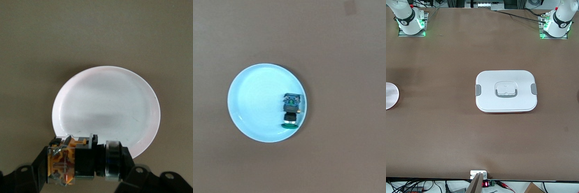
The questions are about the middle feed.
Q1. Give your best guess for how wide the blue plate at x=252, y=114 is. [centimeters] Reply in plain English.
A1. Close to 18.5 cm.

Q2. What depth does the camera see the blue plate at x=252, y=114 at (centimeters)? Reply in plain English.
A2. 64.0 cm.

